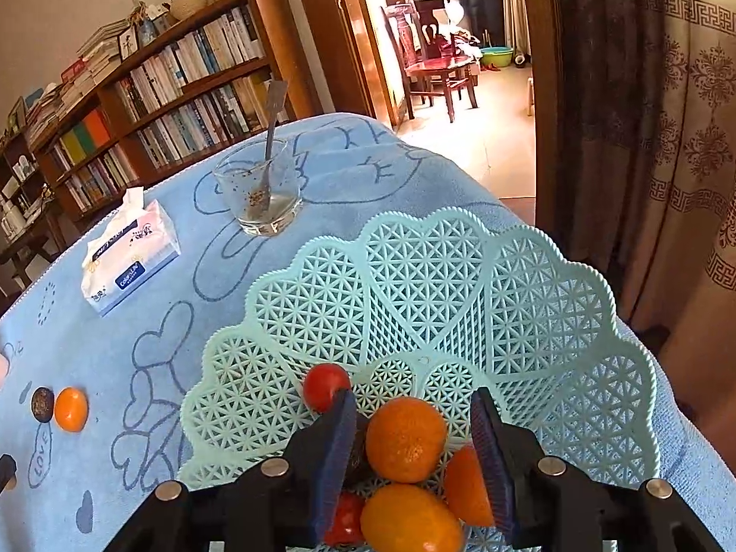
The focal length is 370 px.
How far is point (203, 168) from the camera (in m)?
0.423
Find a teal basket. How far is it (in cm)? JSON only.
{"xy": [539, 298], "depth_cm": 16.7}
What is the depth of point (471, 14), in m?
3.178
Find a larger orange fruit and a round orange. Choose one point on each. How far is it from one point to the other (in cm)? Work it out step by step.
Larger orange fruit: pixel (412, 526), depth ≈ 12.1 cm
Round orange: pixel (407, 439), depth ≈ 14.1 cm
Offset in the image plane ≈ 3.0 cm
Depth offset = 14.1 − 12.1 = 2.0 cm
Straight-line distance = √(offset in the image plane² + depth offset²) = √(3.0² + 2.0²) = 3.6 cm
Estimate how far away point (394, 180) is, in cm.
32.0
